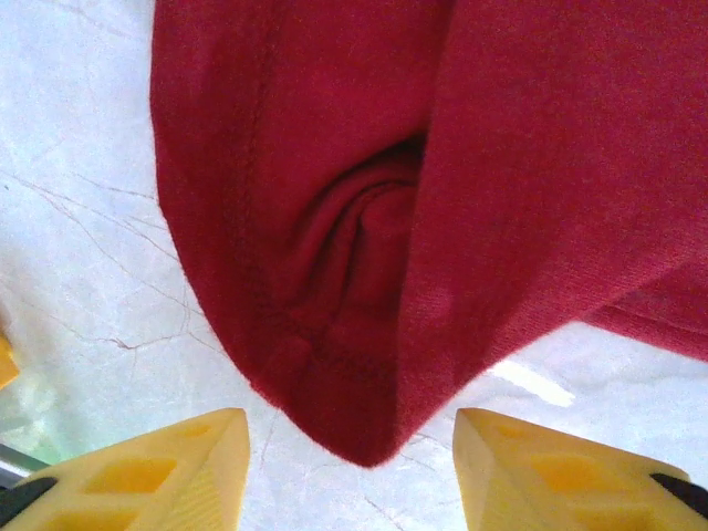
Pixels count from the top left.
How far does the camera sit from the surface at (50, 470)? 6.6 cm
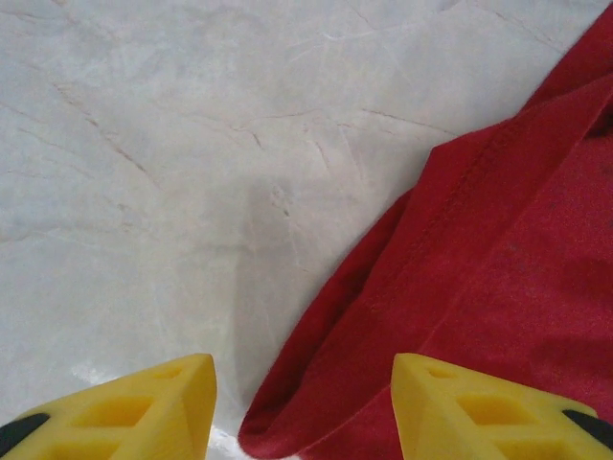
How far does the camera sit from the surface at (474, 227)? 12.2 cm
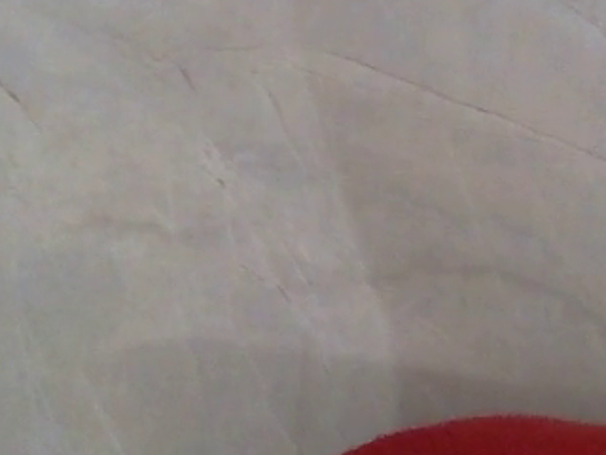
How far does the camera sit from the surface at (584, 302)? 22.0 cm
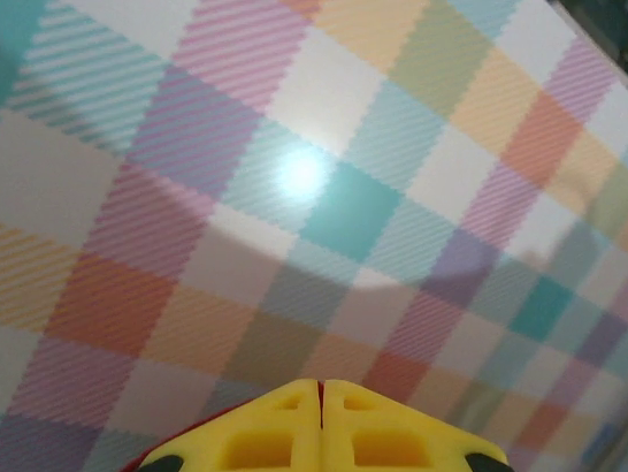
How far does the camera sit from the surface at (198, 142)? 38.6 cm
